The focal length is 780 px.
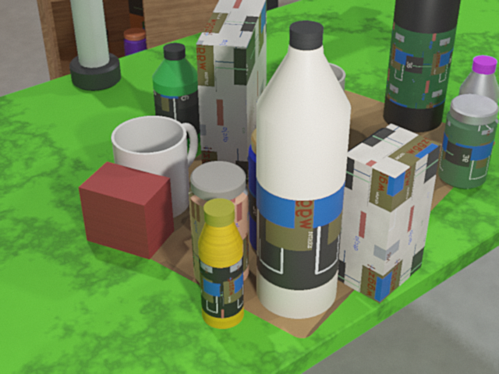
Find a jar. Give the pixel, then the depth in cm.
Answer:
(468, 141), 97.1 cm

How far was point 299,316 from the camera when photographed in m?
0.824

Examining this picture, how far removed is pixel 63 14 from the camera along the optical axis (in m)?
2.468

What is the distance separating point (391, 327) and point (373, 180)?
1.218m

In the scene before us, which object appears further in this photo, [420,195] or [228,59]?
[228,59]

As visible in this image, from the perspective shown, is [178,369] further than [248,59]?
No

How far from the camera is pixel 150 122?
983 millimetres

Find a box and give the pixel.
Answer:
[231,79]

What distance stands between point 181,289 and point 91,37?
51.9 cm

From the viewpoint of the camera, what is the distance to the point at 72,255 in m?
0.914

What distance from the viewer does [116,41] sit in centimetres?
257.2

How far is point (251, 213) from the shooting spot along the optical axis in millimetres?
889

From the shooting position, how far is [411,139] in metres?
0.803

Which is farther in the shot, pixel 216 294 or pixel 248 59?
pixel 248 59

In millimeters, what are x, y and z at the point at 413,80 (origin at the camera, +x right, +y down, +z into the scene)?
(230, -149, 1091)

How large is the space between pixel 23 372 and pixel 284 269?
0.278 meters

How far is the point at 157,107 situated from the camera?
42.59 inches

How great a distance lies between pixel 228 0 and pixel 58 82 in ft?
1.243

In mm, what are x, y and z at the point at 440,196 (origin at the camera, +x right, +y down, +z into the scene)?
(247, 13, 1005)
